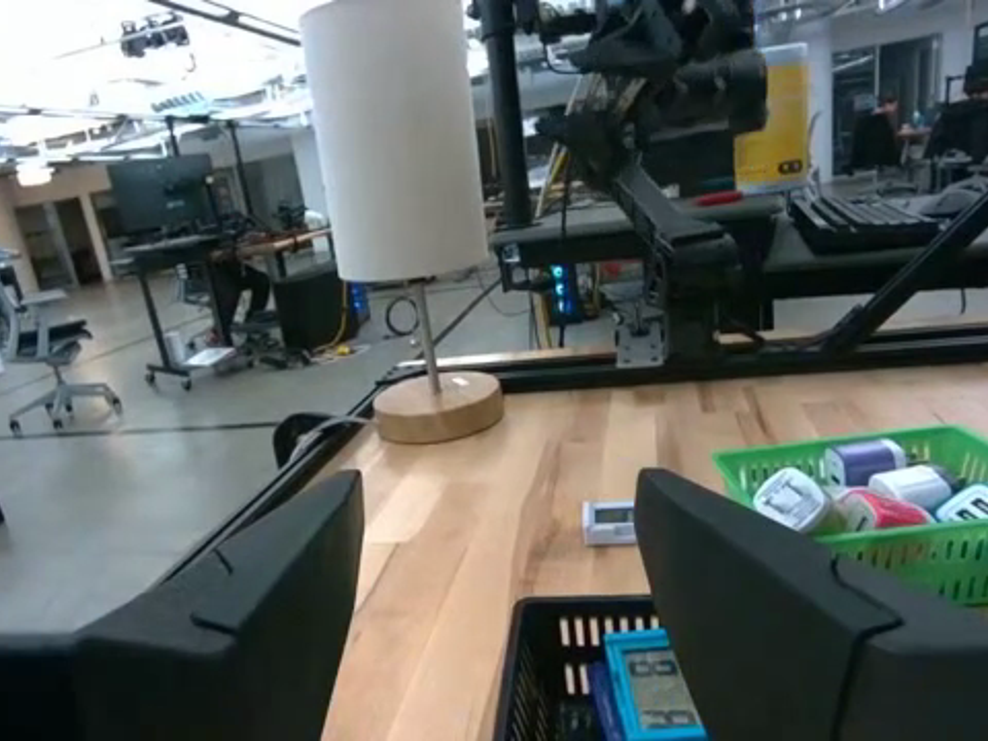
The black tray @ (560, 651) sideways from the fingers: how far? No need to be exact.
Close to 44mm to the right.
Say whether I should move up or down, in my camera's view, to point at the black tray @ (560, 651).
The answer is down.
Moving forward 300mm along where it's aimed, does the hand stay short of the black tray @ (560, 651)?
No
